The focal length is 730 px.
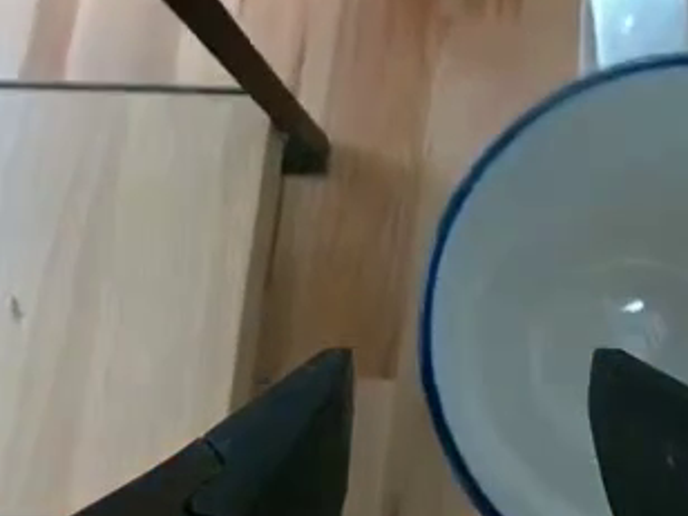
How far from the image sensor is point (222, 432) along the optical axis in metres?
0.08

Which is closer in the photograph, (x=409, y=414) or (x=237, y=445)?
(x=237, y=445)

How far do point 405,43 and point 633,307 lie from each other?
13.5 centimetres

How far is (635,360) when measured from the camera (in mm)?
96

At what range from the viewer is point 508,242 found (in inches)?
4.81

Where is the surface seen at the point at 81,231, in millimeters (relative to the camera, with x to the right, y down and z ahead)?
(-71, -7, 204)

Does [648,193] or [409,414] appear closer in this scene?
[648,193]

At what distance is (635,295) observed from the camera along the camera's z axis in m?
0.14

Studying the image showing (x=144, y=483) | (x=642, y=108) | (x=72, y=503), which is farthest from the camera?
(x=72, y=503)

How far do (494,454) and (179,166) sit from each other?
122mm

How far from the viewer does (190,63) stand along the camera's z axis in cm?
26.0

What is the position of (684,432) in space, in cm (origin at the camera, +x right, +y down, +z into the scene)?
(3.7, 1.9, 7.4)

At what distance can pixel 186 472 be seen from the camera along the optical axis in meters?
0.07

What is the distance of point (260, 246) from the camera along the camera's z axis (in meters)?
0.20

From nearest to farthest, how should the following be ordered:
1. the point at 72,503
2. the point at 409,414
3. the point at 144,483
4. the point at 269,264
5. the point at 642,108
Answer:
the point at 144,483
the point at 642,108
the point at 72,503
the point at 409,414
the point at 269,264

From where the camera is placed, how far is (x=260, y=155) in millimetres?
195

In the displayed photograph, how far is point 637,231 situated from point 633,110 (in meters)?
0.03

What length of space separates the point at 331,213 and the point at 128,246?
6.5cm

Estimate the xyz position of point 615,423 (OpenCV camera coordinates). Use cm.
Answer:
(3.6, 2.2, 9.2)

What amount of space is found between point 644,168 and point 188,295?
4.69 inches

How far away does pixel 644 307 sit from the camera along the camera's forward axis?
13.6 centimetres

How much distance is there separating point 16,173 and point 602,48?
164 millimetres

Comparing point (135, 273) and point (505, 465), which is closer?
point (505, 465)
